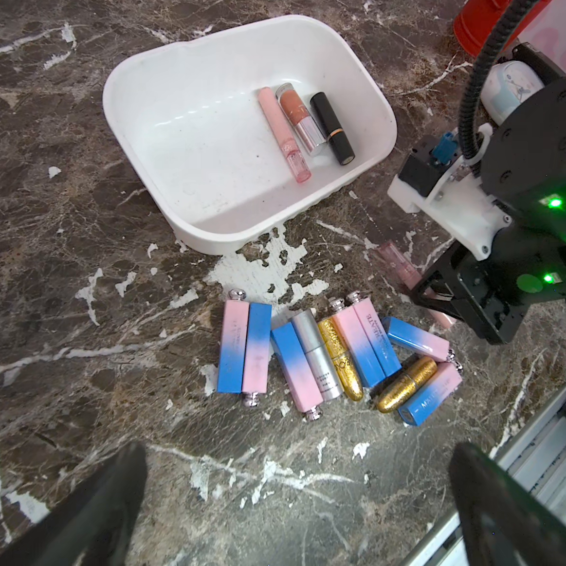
Is the translucent pink lipstick seen at (398,264) farther from the left or right edge of the photo?
left
Where should a robot be, left or right of the translucent pink lipstick seen at (398,264), to pull it away from the side edge of the picture it's nearest?
left
